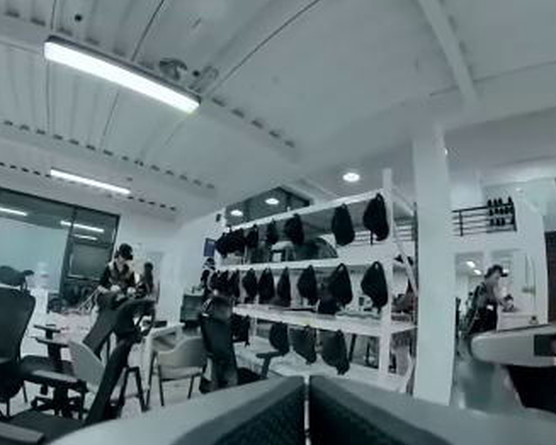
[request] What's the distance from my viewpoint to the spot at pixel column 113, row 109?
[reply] 2471 millimeters or so.
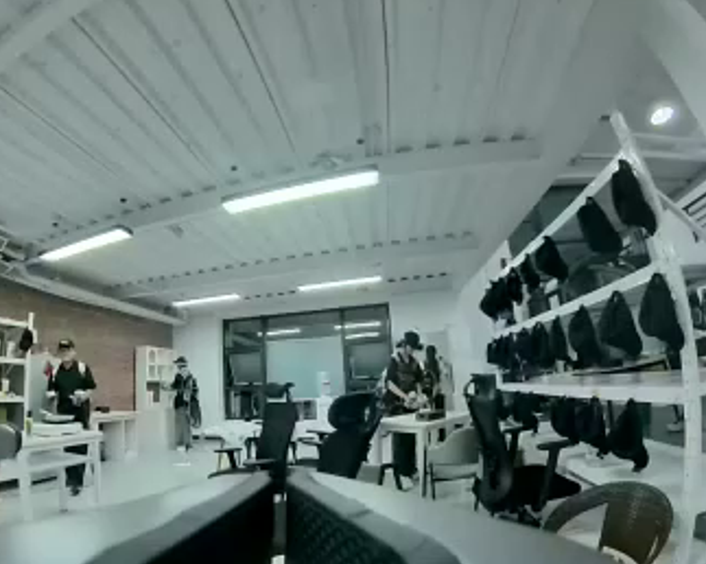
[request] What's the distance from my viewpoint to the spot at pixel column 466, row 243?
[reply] 4485 millimeters or so.
